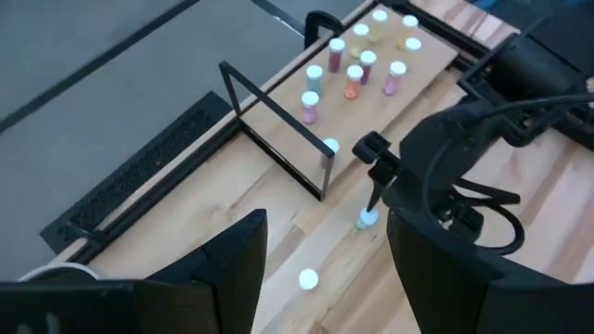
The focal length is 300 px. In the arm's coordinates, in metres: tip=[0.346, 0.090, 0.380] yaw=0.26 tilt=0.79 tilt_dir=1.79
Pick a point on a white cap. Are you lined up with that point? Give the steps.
White cap: pixel (308, 275)
Spot straight below the gripper: (297, 290)
Gap right in the picture ≈ 0.013 m
Gap up in the picture ≈ 0.017 m
Picture right, in the arm's axes = (cos(yaw), sin(yaw)) = (cos(0.26), sin(0.26)) = (0.966, 0.257)
Picture up, in the arm's axes = (-sin(yaw), cos(yaw)) = (-0.257, 0.966)
Move = gap right * picture right + gap up * picture up = 0.013 * (0.966, 0.257) + 0.017 * (-0.257, 0.966) = (0.008, 0.020) m
Goal = tip + move = (0.346, 0.090) + (0.008, 0.020) = (0.354, 0.110) m
Length of the move = sqrt(0.008^2 + 0.020^2) = 0.022 m
Lined up (within 0.02 m)? 0.022 >= 0.02, so no
